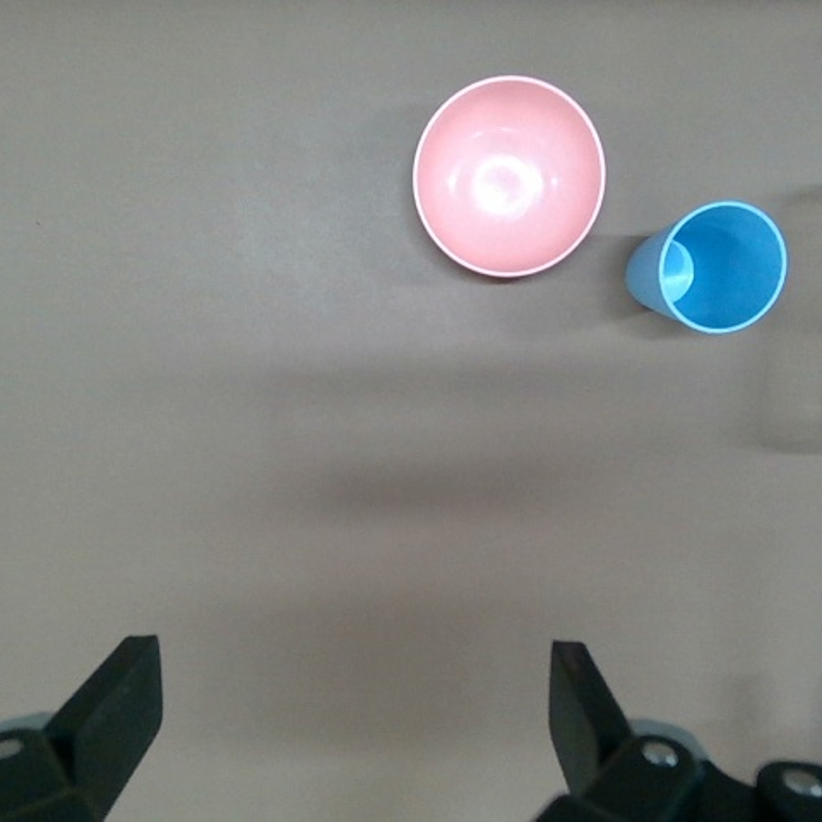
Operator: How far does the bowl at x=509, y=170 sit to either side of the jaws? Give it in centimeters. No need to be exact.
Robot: 9 right
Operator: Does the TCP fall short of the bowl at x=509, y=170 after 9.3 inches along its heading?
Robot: yes
